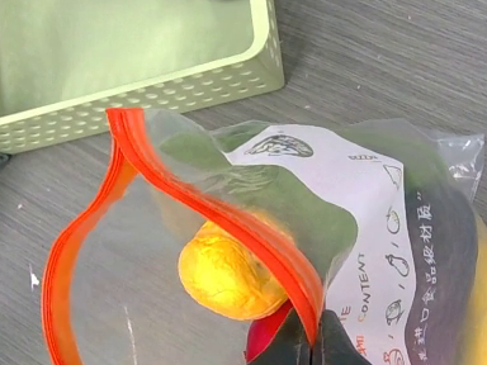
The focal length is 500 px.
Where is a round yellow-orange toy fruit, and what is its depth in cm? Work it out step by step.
Position in the image: (222, 274)
Endpoints: (188, 245), (267, 315)
Size in pixels = √((267 - 188)² + (315 - 245)²) = 106 px
Actual size ≈ 5.0 cm
Distance from the camera = focal length × actual size / size in pixels = 500 × 5.0 / 106 = 23.6 cm
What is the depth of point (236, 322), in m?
0.401
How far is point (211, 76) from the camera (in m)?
0.339
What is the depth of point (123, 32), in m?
0.426
